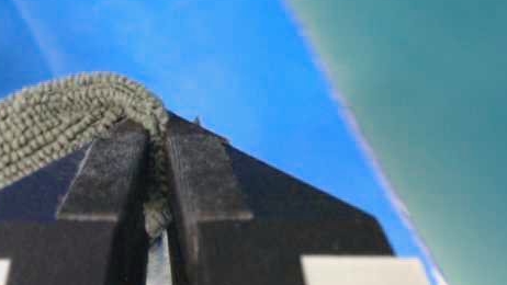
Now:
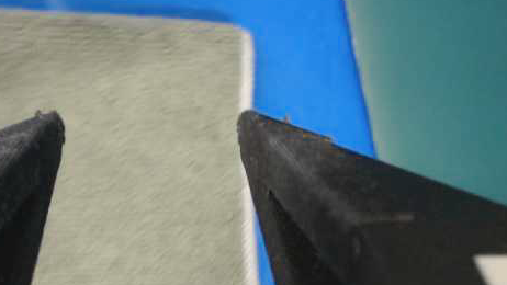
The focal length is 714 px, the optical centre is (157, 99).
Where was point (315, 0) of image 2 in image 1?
out of view
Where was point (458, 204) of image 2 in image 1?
on the gripper
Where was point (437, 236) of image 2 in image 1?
on the gripper
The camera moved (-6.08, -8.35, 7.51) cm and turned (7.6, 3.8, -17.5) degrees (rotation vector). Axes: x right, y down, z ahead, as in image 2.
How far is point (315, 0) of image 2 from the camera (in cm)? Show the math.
Match in image 1: out of view, so can't triangulate
Estimated depth ~ 32.8 cm
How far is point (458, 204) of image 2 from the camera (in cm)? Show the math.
Match in image 1: it moves with the camera, so can't triangulate
Estimated depth ~ 9.0 cm
